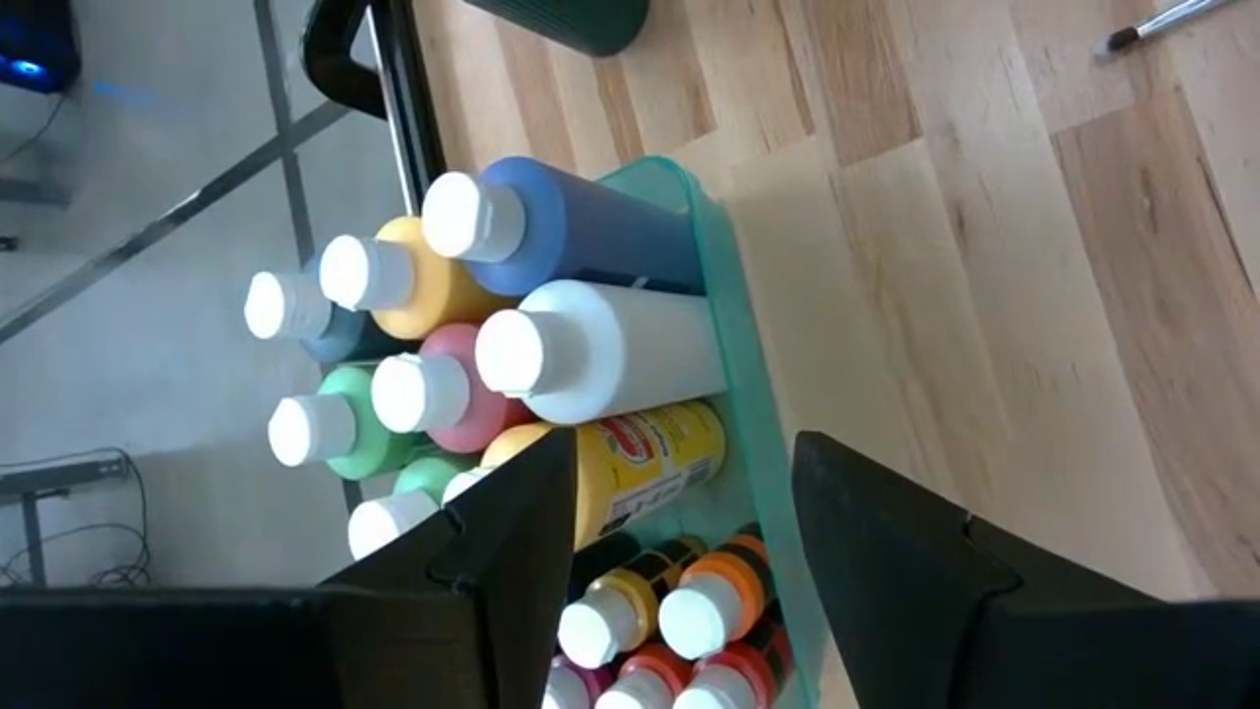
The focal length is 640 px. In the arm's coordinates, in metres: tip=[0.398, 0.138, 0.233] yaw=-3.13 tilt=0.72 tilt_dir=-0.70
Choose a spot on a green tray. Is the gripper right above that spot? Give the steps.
Green tray: pixel (733, 493)
Where the gripper would land: (920, 438)
Error right in the picture ≈ -0.092 m
Error up in the picture ≈ -0.030 m
Picture right, in the arm's axes = (cos(yaw), sin(yaw)) = (cos(-3.13), sin(-3.13)) = (-1.000, -0.012)
Picture up, in the arm's axes = (-sin(yaw), cos(yaw)) = (0.012, -1.000)
Move = error right × picture right + error up × picture up = -0.092 × (-1.000, -0.012) + (-0.030) × (0.012, -1.000) = (0.092, 0.031) m
New position = tip + move = (0.398, 0.138) + (0.092, 0.031) = (0.490, 0.169) m
Distance to move = √(0.092² + 0.031²) = 0.097 m
Lined up (within 0.02 m)? 0.097 ≥ 0.02, so no
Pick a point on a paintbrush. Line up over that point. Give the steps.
Paintbrush: pixel (1113, 50)
Where the gripper would land: (920, 438)
Error right in the picture ≈ 0.080 m
Error up in the picture ≈ 0.153 m
Picture right, in the arm's axes = (cos(yaw), sin(yaw)) = (cos(-3.13), sin(-3.13)) = (-1.000, -0.012)
Picture up, in the arm's axes = (-sin(yaw), cos(yaw)) = (0.012, -1.000)
Move = error right × picture right + error up × picture up = 0.080 × (-1.000, -0.012) + 0.153 × (0.012, -1.000) = (-0.078, -0.154) m
New position = tip + move = (0.398, 0.138) + (-0.078, -0.154) = (0.320, -0.016) m
Distance to move = √((-0.078)² + (-0.154)²) = 0.173 m
Lined up before moving (within 0.02 m)? 0.173 ≥ 0.02, so no
